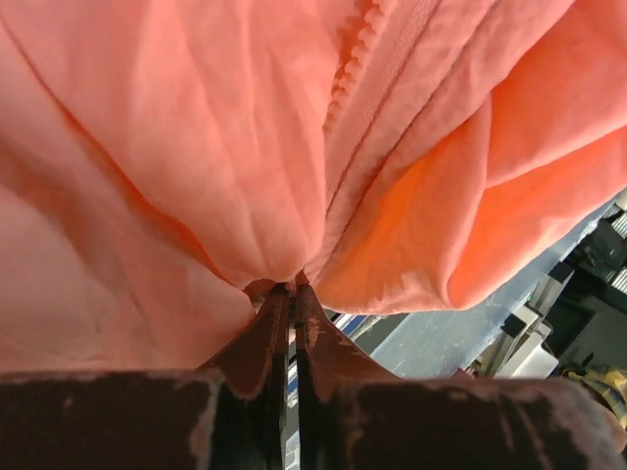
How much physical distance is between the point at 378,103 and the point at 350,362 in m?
0.066

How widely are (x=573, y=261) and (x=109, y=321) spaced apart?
159.99 inches

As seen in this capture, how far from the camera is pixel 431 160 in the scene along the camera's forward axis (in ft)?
0.399

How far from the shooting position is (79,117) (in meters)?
0.069

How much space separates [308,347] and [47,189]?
0.058 m

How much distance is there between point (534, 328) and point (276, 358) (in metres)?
0.870

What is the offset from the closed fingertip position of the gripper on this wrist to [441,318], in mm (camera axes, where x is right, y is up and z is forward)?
(107, -47, 186)

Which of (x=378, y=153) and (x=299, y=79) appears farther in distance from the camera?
(x=378, y=153)

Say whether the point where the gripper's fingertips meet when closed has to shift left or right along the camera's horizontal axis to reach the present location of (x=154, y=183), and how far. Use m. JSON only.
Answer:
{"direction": "left", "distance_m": 0.024}

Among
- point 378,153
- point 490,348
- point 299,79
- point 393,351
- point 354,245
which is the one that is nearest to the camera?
point 299,79

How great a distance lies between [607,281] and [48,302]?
412.0 cm

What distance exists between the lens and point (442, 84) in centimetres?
10.7

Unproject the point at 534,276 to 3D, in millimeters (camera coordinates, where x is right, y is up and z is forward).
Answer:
(294, -56, 573)

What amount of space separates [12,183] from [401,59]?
8.5 cm

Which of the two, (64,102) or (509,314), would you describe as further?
(509,314)

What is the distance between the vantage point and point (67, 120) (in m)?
0.069

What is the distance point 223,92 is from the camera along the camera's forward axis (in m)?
0.081

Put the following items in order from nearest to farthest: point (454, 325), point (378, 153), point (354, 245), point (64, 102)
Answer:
1. point (64, 102)
2. point (378, 153)
3. point (354, 245)
4. point (454, 325)

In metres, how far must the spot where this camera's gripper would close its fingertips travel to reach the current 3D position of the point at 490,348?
0.641

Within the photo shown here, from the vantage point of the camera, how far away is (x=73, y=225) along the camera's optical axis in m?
0.080

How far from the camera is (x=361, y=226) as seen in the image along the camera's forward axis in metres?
0.139

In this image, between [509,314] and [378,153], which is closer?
[378,153]

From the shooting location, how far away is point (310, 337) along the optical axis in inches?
3.68

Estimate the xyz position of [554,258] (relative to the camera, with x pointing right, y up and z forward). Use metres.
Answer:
(0.341, -0.033, 0.608)

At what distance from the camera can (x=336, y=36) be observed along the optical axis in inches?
3.69

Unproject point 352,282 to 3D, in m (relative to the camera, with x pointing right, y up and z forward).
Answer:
(0.013, -0.016, 0.144)

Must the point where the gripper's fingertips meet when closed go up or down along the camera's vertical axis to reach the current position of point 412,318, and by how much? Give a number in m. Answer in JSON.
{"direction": "down", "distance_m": 0.035}
